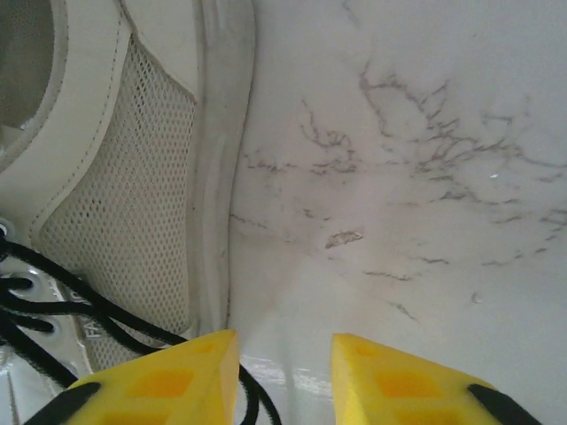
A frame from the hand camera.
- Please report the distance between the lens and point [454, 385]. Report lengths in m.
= 0.064
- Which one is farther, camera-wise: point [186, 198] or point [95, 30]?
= point [186, 198]
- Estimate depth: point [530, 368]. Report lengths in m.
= 0.111
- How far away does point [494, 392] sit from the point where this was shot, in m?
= 0.062
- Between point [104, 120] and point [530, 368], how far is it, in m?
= 0.152
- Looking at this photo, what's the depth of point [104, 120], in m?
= 0.100
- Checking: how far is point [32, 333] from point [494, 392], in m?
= 0.131
